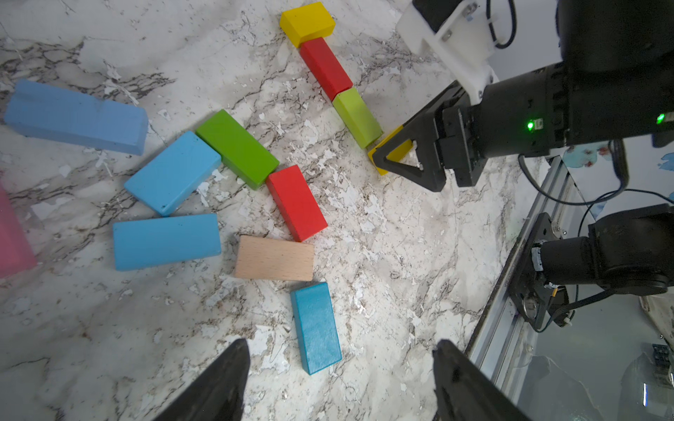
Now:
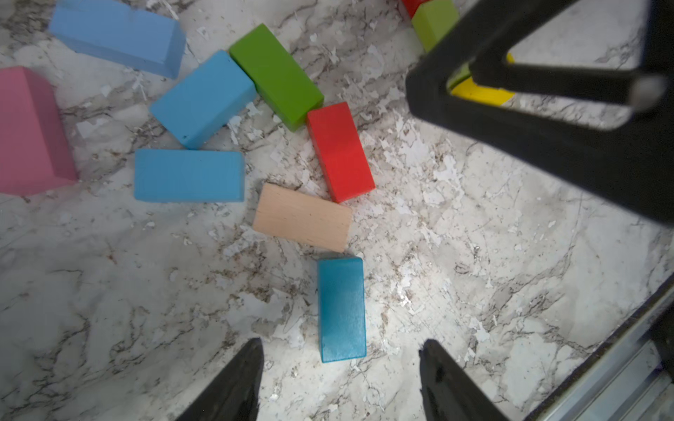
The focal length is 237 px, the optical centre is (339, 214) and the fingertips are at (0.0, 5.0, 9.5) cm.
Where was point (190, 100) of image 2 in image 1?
[165, 174]
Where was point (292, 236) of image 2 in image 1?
[270, 275]
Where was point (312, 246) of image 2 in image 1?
[285, 281]
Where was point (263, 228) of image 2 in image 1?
[243, 273]
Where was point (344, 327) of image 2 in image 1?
[322, 340]
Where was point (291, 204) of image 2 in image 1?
[265, 249]
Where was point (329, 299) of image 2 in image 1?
[306, 320]
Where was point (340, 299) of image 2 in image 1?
[315, 318]
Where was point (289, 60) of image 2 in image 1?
[247, 135]
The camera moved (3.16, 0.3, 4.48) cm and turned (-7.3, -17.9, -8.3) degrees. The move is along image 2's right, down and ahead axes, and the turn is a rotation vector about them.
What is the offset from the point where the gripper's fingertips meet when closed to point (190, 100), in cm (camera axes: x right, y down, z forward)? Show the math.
Same point in image 1: (165, 174)
Lens distortion: small
With the camera's turn undone = (165, 174) rotated by (7.3, 17.9, 8.3) degrees = (265, 133)
Disparity in x = 265 - 190 = 75 px
Pixels from centre = 265 - 339 = -74 px
Depth = (focal length * move right - pixels from centre * move ahead) / disparity = (237 * 3.16 - (-74) * 4.48) / 75 = (748.92 - (-331.52)) / 75 = 1080.44 / 75 = 14.4 cm
Right of the camera ≈ -9.1 cm
Down from the camera ≈ -6.5 cm
Offset = (right, down, depth) - fingertips = (-9.1, -6.5, 14.4) - (0.0, 5.0, 9.5) = (-9.1, -11.5, 4.9) cm
Between the fingers? no
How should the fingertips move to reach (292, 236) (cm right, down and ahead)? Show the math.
Same point in image 1: (270, 275)
Lens distortion: small
With the camera's turn undone = (270, 275) rotated by (7.3, 17.9, 8.3) degrees = (341, 237)
Disparity in x = 341 - 292 = 49 px
Pixels from centre = 341 - 339 = 2 px
Depth = (focal length * move right - pixels from centre * move ahead) / disparity = (237 * 3.16 - 2 * 4.48) / 49 = (748.92 - 8.96) / 49 = 739.96 / 49 = 15.1 cm
Right of the camera = (x - centre x) * depth / focal length = (292 - 339) * 15.1 / 237 = -3.0 cm
Down from the camera = (y - centre y) * depth / focal length = (236 - 214) * 15.1 / 237 = 1.4 cm
Offset = (right, down, depth) - fingertips = (-3.0, 1.4, 15.1) - (0.0, 5.0, 9.5) = (-3.0, -3.6, 5.6) cm
Between the fingers? no
